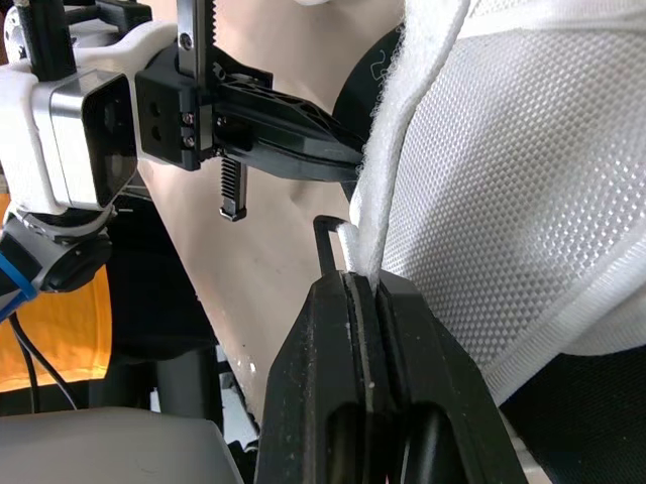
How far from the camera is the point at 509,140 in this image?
3.91 inches

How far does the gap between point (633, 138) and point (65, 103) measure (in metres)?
0.146

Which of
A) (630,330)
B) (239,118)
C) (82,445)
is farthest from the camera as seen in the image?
(82,445)

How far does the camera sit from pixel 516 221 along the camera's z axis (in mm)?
91

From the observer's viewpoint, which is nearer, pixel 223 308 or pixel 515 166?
pixel 515 166

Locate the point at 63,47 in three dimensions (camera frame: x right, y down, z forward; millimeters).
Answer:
(-82, -62, 122)

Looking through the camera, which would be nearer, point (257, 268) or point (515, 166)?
point (515, 166)

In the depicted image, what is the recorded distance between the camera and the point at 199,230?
0.320 meters

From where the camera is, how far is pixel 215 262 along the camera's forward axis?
299 mm

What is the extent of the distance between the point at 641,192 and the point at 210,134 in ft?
0.476

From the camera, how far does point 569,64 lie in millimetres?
92

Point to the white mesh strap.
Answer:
[485, 182]

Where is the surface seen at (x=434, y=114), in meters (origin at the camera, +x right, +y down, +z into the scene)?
(0.034, -0.040, 0.121)

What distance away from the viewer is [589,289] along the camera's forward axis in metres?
0.076

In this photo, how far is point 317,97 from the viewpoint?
0.213m

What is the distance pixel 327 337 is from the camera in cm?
6.4

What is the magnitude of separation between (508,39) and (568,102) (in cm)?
2.8

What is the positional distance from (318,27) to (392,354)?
20.1 centimetres
